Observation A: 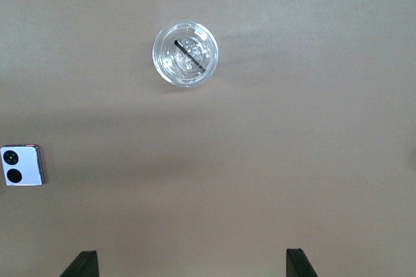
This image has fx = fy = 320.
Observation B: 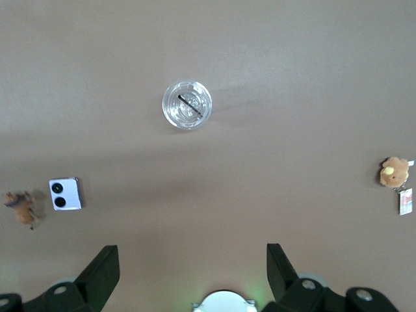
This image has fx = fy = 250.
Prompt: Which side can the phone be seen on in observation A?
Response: left

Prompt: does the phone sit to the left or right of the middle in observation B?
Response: left

